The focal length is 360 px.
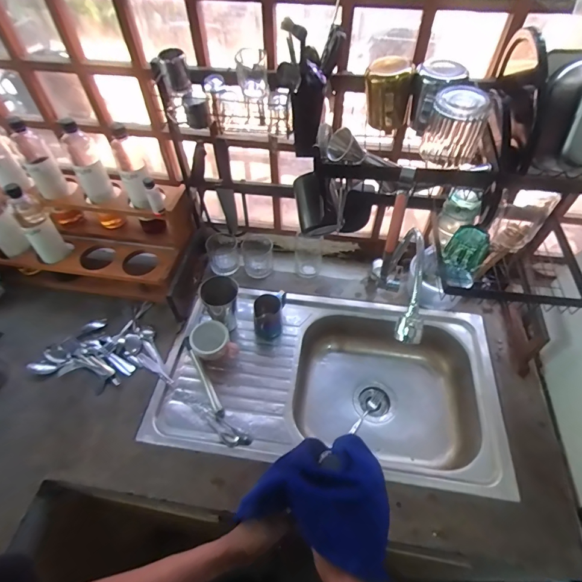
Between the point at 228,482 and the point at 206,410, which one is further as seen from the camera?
the point at 206,410

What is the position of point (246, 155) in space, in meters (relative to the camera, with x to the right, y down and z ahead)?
(-0.264, -0.805, 2.171)

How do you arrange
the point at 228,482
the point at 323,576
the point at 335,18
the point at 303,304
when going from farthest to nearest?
the point at 303,304, the point at 228,482, the point at 335,18, the point at 323,576

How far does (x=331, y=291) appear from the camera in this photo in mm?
1005

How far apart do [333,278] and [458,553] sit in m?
0.65

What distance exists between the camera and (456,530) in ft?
2.13

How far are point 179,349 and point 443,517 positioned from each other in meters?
0.66

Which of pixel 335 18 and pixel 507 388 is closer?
pixel 335 18

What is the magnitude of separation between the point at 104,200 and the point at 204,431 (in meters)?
0.65

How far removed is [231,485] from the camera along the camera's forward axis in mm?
704

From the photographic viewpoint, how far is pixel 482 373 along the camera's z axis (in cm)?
85.8

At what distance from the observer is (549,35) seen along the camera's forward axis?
0.57m

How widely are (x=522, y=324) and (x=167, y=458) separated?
2.912 ft

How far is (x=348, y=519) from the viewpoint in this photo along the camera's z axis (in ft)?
1.39

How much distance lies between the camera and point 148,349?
0.88 m

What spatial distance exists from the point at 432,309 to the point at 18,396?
994 mm

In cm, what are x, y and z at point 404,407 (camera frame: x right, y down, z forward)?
(31.8, 32.7, 102.2)

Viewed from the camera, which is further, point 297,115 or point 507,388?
point 507,388

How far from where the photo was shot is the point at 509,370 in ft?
2.77

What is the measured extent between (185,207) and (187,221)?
0.05 metres

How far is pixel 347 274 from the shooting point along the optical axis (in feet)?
3.41

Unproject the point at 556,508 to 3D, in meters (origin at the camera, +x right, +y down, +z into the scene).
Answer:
(0.498, 0.408, 0.684)

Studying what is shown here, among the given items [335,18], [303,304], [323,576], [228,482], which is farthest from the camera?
[303,304]
